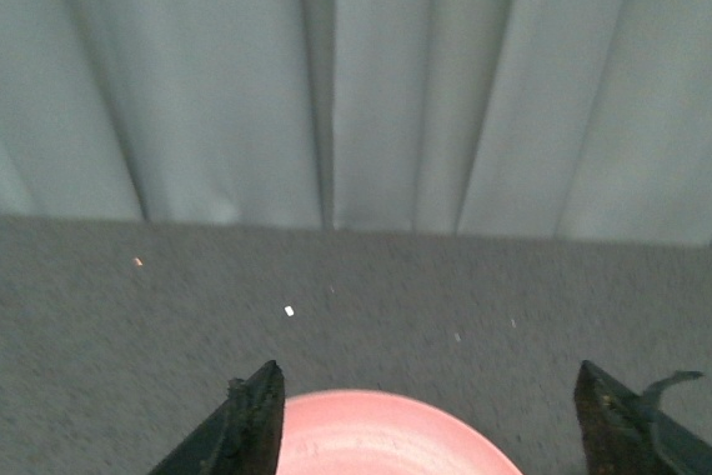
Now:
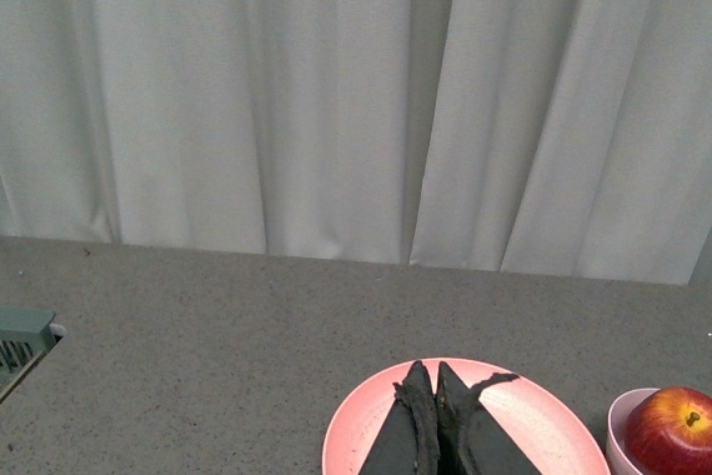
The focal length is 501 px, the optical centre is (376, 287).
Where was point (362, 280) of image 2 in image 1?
[264, 255]
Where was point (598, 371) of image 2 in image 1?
hidden
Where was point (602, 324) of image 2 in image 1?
[591, 311]
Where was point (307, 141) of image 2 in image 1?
[162, 58]
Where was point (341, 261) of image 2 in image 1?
[241, 227]
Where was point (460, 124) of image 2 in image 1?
[379, 21]
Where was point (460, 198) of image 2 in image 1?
[392, 135]
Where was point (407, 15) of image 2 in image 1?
out of view
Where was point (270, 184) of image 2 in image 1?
[128, 123]
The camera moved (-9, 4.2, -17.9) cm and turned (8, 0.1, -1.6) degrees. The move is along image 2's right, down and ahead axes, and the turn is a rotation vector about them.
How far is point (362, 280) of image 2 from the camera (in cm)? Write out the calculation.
Match in image 1: (264, 255)
Lens distortion: small
With the camera's turn undone = (264, 255) rotated by (-8, -0.1, 1.6) degrees = (263, 322)
Disparity in x = 263 − 362 = -99 px
Pixels from centre = 263 − 376 = -113 px
Depth = (focal length × move right − pixels from centre × move ahead) ÷ disparity = (501 × (-9) − (-113) × (-17.9)) ÷ (-99) = (-4509 − 2022.7) ÷ (-99) = -6531.7 ÷ (-99) = 66.0 cm
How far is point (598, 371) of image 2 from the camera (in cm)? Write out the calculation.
Match in image 1: hidden, so can't triangulate
Estimated depth ≈ 54.1 cm
